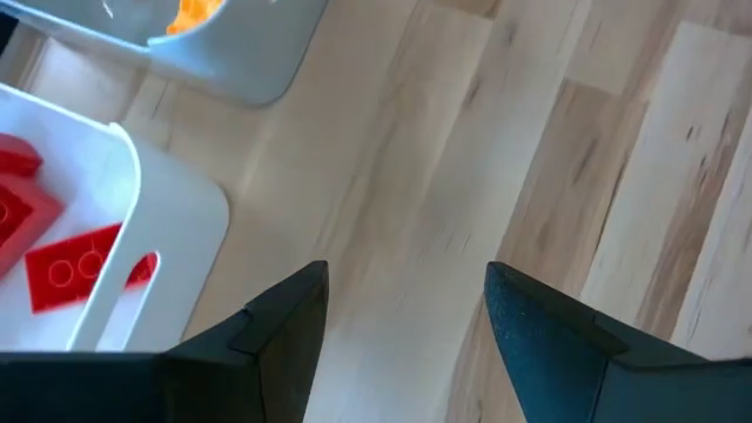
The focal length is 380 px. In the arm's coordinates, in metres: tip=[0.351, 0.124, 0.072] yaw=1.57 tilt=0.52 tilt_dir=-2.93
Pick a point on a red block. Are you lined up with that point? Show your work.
Red block: at (19, 156)
Going straight down, the gripper lands at: (419, 278)
Error right in the image ≈ -0.210 m
Error up in the image ≈ 0.063 m
Image right, in the arm's axes = (cos(yaw), sin(yaw)) = (cos(1.57), sin(1.57)) = (0.001, 1.000)
Image up, in the arm's axes = (-sin(yaw), cos(yaw)) = (-1.000, 0.001)
Move = error right × image right + error up × image up = -0.210 × (0.001, 1.000) + 0.063 × (-1.000, 0.001) = (-0.063, -0.210) m
Goal = tip + move = (0.351, 0.124) + (-0.063, -0.210) = (0.288, -0.086) m
Length of the move = √((-0.063)² + (-0.210)²) = 0.219 m
Lined up (within 0.02 m)? 0.219 ≥ 0.02, so no
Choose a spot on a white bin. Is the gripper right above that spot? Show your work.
White bin: at (115, 181)
Going straight down, the gripper lands at: (419, 278)
Error right in the image ≈ -0.168 m
Error up in the image ≈ 0.053 m
Image right, in the arm's axes = (cos(yaw), sin(yaw)) = (cos(1.57), sin(1.57)) = (0.001, 1.000)
Image up, in the arm's axes = (-sin(yaw), cos(yaw)) = (-1.000, 0.001)
Move = error right × image right + error up × image up = -0.168 × (0.001, 1.000) + 0.053 × (-1.000, 0.001) = (-0.053, -0.168) m
Goal = tip + move = (0.351, 0.124) + (-0.053, -0.168) = (0.298, -0.044) m
Length of the move = √((-0.053)² + (-0.168)²) = 0.176 m
Lined up (within 0.02 m)? 0.176 ≥ 0.02, so no
